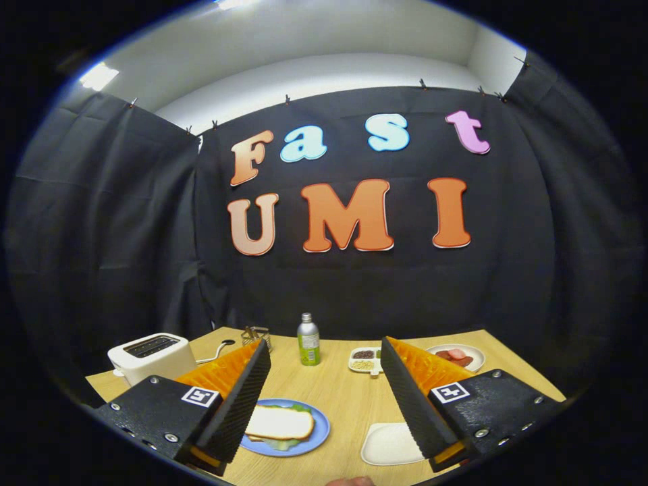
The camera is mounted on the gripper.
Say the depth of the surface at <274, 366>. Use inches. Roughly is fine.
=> 22 inches
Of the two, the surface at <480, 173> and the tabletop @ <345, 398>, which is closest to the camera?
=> the tabletop @ <345, 398>
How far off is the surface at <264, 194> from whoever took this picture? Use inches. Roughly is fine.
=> 40 inches
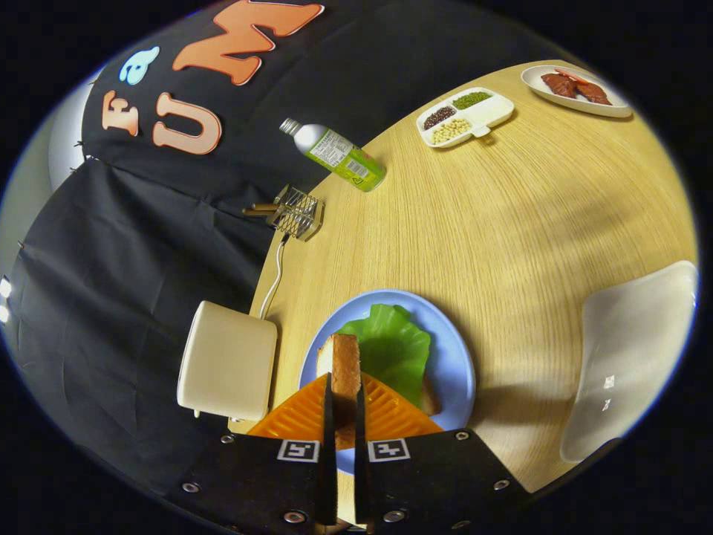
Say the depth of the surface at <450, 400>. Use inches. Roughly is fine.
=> 5 inches
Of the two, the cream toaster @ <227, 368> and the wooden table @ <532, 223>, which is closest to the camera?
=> the wooden table
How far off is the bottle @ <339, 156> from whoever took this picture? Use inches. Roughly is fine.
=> 13 inches
